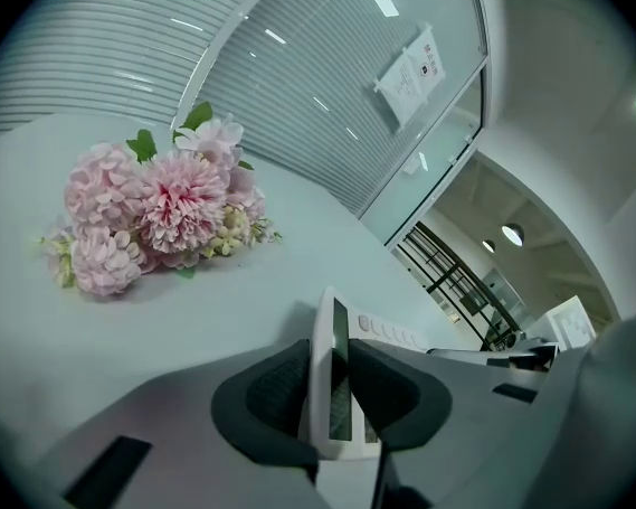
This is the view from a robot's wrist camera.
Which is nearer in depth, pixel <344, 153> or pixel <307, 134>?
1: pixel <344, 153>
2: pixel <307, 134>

2

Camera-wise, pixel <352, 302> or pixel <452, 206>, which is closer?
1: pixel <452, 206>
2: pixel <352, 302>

2

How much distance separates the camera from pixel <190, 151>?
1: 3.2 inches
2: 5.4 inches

1

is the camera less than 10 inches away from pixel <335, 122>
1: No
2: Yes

1

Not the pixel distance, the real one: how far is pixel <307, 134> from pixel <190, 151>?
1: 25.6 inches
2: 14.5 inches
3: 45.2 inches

1

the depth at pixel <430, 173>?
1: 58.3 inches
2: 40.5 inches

1

